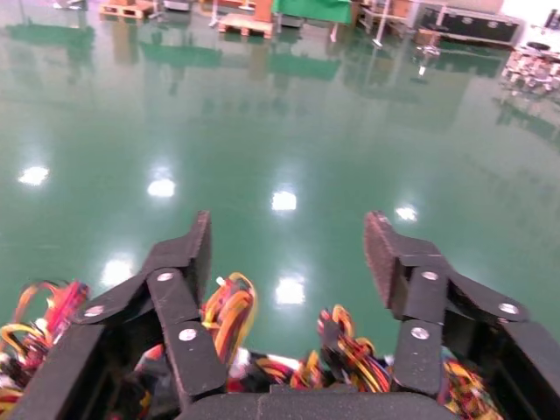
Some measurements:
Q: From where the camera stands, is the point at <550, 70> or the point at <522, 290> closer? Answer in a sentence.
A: Of the point at <550, 70> and the point at <522, 290>, the lower depth value goes to the point at <522, 290>.
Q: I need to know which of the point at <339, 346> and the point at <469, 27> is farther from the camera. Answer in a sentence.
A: Of the point at <339, 346> and the point at <469, 27>, the camera is farther from the point at <469, 27>.
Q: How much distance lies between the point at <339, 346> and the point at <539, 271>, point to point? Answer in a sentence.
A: In the real scene, the point at <339, 346> and the point at <539, 271> are separated by 6.0 ft, point to point.
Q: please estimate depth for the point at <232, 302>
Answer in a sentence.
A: The point at <232, 302> appears at a camera distance of 1.0 ft.
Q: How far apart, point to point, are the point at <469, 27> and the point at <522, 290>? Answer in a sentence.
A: Going straight from the point at <469, 27> to the point at <522, 290> covers 19.5 ft.
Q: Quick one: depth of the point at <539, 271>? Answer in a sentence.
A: The point at <539, 271> is at a depth of 5.8 ft.
